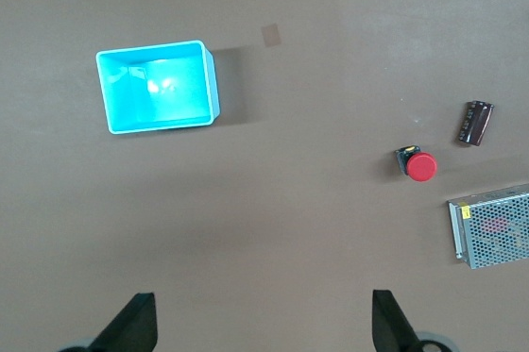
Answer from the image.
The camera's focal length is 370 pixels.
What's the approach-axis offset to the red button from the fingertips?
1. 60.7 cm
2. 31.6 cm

2.

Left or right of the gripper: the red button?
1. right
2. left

1.

